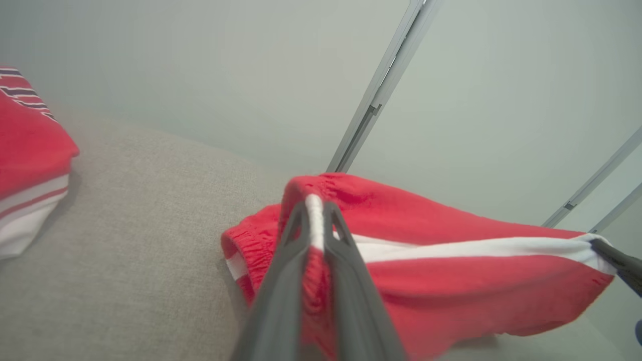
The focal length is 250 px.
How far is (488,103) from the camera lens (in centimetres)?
74.7

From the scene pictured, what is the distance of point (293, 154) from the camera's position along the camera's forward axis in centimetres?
73.4

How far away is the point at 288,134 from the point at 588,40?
0.922m

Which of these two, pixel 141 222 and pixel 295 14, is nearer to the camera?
pixel 141 222

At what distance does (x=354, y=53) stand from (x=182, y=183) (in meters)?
0.528

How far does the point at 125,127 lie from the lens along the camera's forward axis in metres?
0.331

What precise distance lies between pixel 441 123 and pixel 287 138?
0.474 metres

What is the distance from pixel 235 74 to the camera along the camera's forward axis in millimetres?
598

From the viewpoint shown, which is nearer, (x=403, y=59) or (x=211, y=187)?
(x=211, y=187)

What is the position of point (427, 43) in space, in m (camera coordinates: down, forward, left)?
(-0.346, 0.637, -0.276)

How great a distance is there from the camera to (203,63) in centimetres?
57.3

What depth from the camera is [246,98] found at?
630mm

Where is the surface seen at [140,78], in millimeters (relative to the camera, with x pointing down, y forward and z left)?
(-228, 566, 423)

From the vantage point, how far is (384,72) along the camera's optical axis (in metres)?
0.661

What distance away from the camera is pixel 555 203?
1.025 meters

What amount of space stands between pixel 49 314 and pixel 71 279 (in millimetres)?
23

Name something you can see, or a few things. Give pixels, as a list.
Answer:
- garment (451, 281)
